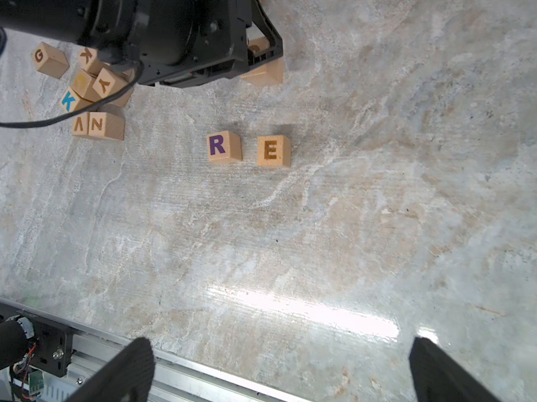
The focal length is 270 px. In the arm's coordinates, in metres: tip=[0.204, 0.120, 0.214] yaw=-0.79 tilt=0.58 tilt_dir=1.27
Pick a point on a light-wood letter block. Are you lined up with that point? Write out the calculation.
Light-wood letter block: at (224, 143)
Where the gripper would land: (344, 257)
Error right in the picture ≈ -0.129 m
Error up in the picture ≈ 0.117 m
Picture right, in the arm's axes = (cos(yaw), sin(yaw)) = (cos(-0.79), sin(-0.79)) = (0.704, -0.710)
Picture up, in the arm's axes = (-sin(yaw), cos(yaw)) = (0.710, 0.704)
Move = error right × picture right + error up × picture up = -0.129 × (0.704, -0.710) + 0.117 × (0.710, 0.704) = (-0.008, 0.174) m
Goal = tip + move = (0.204, 0.120) + (-0.008, 0.174) = (0.196, 0.294) m
Distance to move = √((-0.008)² + 0.174²) = 0.174 m
Lined up (within 0.02 m)? 0.174 ≥ 0.02, so no
